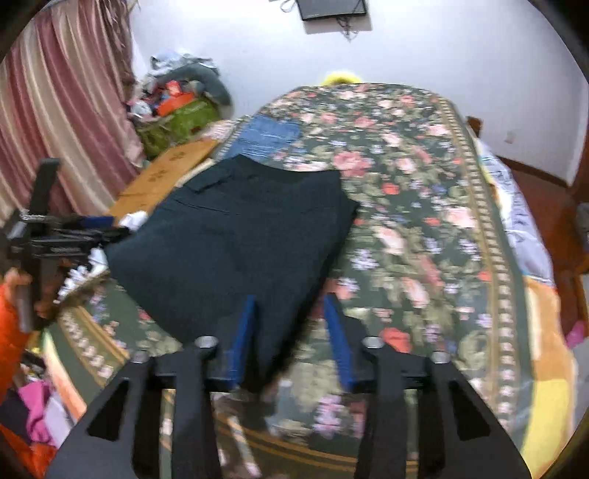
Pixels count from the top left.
how about the spot at (171, 105), is it farther than 80 centimeters from the camera
A. No B. Yes
Answer: B. Yes
I want to know how far the spot at (181, 365) is from the camera.
A. 2.4 centimeters B. 6.3 centimeters C. 3.9 centimeters
Answer: B. 6.3 centimeters
Find the depth of the spot at (447, 103).
A. 161.2 centimeters B. 83.8 centimeters C. 43.6 centimeters
Answer: C. 43.6 centimeters
Tell which is farther away: the spot at (170, 307) or the spot at (429, 161).
A. the spot at (170, 307) B. the spot at (429, 161)
Answer: B. the spot at (429, 161)
Estimate the distance that separates the spot at (181, 365) and the spot at (170, 307).
A. 9.3 centimeters B. 16.7 centimeters C. 2.9 centimeters D. 5.2 centimeters
Answer: A. 9.3 centimeters
What is the true 3D distance from the spot at (286, 219) to the spot at (171, 105)?
A. 154.1 centimeters B. 250.4 centimeters
Answer: A. 154.1 centimeters
